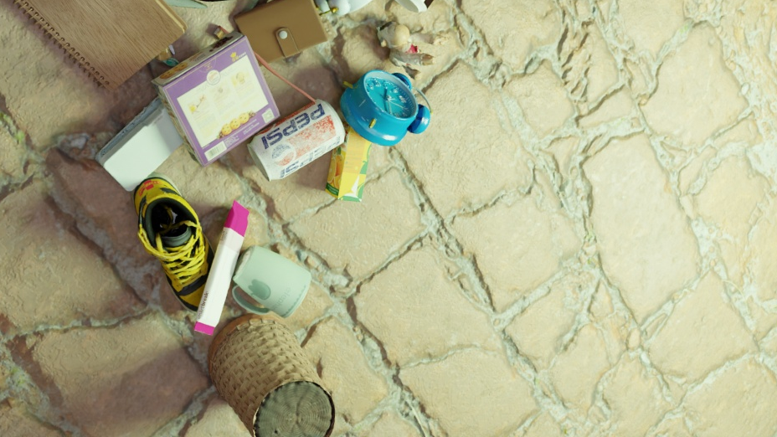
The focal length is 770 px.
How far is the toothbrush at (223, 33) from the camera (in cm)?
114.8
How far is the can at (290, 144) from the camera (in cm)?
117.0
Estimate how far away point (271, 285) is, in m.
1.157
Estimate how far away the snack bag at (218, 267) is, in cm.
115.0
